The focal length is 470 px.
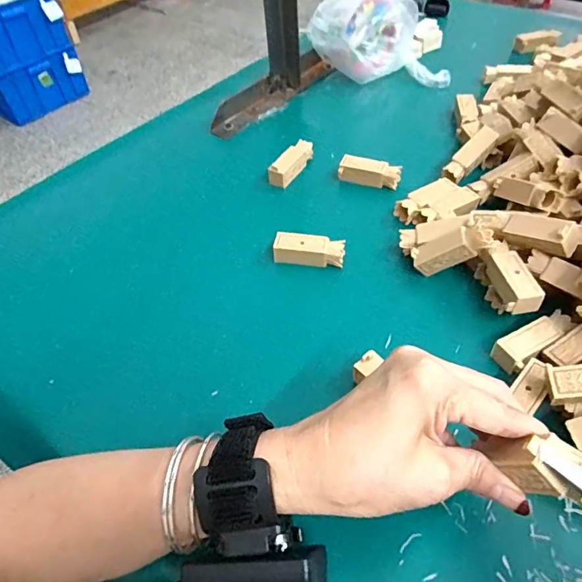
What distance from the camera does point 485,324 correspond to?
361 millimetres

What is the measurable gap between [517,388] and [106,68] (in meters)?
2.467

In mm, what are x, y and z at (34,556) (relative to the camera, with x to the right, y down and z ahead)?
(-129, 133, 234)

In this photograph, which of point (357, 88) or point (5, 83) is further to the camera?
point (5, 83)

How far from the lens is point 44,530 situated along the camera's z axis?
23.4 centimetres

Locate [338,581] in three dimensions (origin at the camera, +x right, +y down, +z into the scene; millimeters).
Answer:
(27, 163, 261)

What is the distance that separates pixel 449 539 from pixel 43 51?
90.76 inches

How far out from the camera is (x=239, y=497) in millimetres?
210

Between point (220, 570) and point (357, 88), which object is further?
point (357, 88)

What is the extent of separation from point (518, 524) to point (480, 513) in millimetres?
21

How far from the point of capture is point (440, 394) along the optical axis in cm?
21.2

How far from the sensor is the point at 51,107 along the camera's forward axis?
208.3cm

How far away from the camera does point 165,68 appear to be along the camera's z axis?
2237 millimetres

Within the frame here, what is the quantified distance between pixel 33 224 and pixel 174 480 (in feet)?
1.048

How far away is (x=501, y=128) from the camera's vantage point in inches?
18.30

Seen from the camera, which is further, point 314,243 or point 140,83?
point 140,83

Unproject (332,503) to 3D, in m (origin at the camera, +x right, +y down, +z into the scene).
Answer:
(0.018, 0.095, 0.207)

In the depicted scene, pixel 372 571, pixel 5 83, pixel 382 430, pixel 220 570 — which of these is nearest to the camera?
pixel 382 430

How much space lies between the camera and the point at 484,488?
0.749 feet

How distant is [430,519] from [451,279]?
195mm

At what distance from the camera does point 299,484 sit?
21.0cm

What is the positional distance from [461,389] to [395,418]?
0.115ft

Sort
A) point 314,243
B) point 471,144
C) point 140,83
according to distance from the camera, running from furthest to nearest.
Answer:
1. point 140,83
2. point 471,144
3. point 314,243
